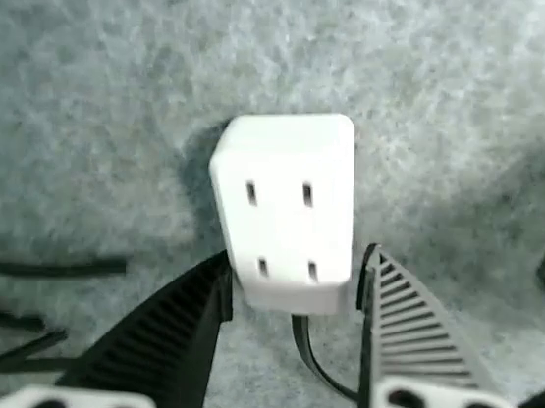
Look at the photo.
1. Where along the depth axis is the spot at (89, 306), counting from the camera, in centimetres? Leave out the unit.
14.2
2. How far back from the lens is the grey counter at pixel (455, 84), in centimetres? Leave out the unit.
10.5
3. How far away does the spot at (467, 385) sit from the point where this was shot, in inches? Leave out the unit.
3.1
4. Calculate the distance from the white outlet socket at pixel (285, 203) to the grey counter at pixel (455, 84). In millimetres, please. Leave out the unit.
49
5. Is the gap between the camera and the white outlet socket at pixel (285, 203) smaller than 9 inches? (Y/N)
Y
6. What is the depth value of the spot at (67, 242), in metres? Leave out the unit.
0.126
